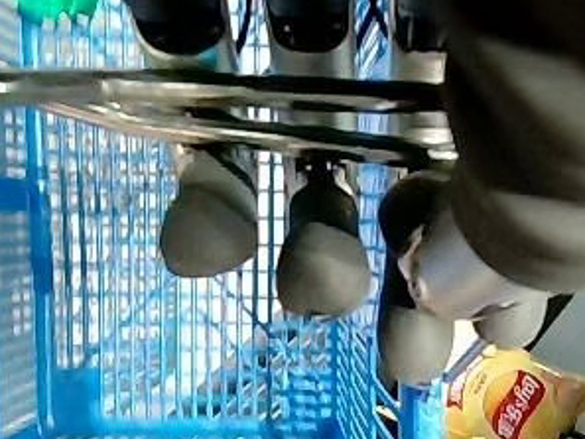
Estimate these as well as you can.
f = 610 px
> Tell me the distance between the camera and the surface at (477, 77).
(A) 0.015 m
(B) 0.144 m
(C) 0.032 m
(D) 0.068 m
D
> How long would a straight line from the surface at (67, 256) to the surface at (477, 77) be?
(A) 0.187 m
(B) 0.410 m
B
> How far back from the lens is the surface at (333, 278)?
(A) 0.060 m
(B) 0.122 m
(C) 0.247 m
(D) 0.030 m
B
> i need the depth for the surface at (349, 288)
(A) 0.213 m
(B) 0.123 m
B
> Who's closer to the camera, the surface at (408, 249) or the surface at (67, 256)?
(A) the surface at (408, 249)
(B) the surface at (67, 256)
A
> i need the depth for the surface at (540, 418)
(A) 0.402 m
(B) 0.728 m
B
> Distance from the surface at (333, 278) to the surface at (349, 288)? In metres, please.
0.004 m.
